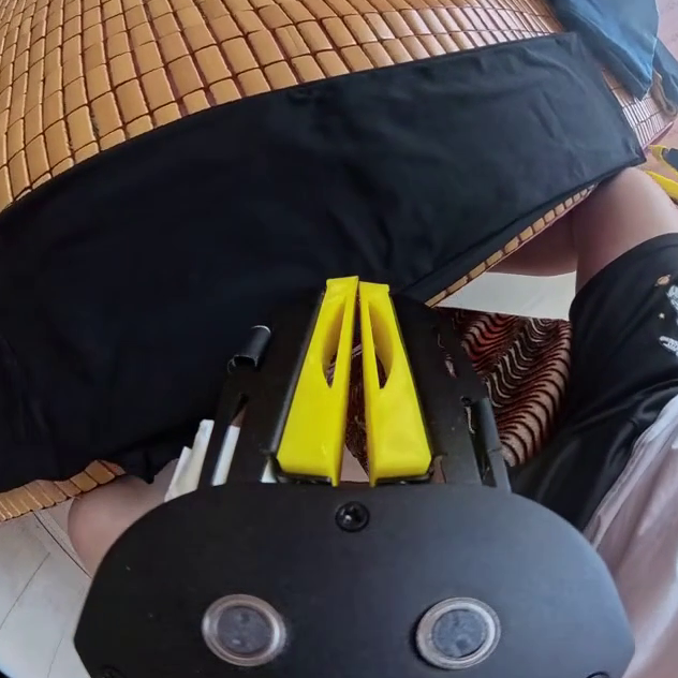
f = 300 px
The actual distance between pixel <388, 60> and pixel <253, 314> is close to 25.0 cm.
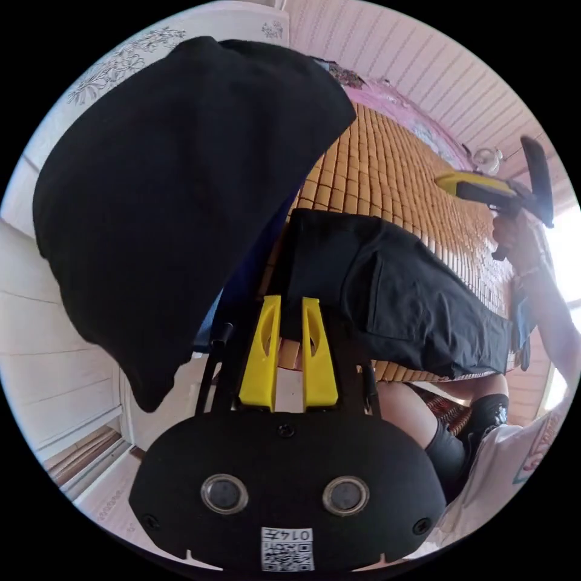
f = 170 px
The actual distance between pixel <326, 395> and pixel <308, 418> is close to 1.5 cm.
